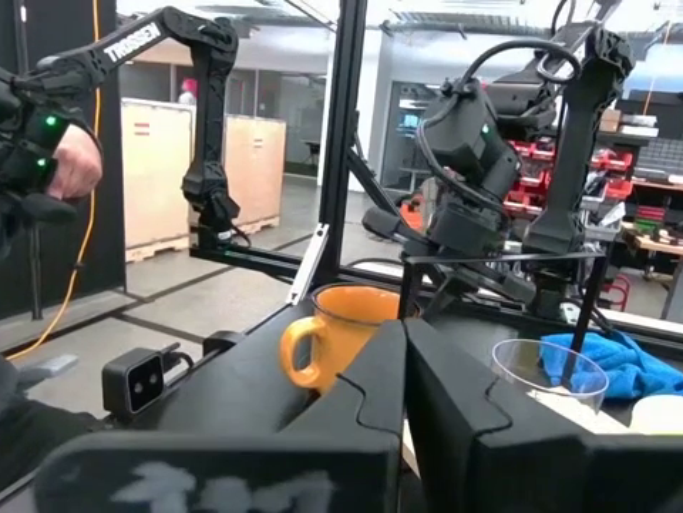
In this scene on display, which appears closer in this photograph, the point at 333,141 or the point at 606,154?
the point at 333,141

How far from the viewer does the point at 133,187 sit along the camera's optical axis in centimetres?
276.5

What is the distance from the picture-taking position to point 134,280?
9.011ft

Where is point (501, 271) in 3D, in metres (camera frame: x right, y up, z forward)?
(0.152, -0.014, 0.435)

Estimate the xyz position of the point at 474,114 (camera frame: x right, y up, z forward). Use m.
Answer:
(0.113, 0.120, 0.390)

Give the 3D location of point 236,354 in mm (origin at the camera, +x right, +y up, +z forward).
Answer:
(-115, -108, 518)

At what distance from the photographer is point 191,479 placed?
37mm

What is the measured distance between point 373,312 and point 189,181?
0.458 m

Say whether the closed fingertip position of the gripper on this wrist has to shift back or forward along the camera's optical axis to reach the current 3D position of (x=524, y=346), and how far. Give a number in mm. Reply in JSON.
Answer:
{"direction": "forward", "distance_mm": 206}

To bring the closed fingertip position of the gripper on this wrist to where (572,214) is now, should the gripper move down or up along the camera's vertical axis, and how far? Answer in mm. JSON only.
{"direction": "up", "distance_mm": 77}

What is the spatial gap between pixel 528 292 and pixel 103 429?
0.390 m

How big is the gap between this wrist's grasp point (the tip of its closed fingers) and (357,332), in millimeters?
307

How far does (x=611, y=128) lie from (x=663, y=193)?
5.816ft

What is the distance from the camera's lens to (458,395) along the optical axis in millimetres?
68

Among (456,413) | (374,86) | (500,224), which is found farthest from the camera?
(374,86)

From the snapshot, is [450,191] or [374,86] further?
[374,86]

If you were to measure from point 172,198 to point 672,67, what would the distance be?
389.7 cm

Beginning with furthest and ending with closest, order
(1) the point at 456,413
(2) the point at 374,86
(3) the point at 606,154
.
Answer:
(2) the point at 374,86, (3) the point at 606,154, (1) the point at 456,413

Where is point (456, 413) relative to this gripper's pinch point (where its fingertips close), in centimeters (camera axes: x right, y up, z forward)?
(0.2, -0.4, -4.3)

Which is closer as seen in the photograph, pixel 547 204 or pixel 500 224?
pixel 500 224

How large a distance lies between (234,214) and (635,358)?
0.651 meters

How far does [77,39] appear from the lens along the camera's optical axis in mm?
1994

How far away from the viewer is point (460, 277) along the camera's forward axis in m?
0.432

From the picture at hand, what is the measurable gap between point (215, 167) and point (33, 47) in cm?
158.9

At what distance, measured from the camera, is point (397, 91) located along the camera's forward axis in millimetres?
4663

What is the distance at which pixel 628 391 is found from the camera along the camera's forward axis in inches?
19.15

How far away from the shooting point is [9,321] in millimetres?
2027
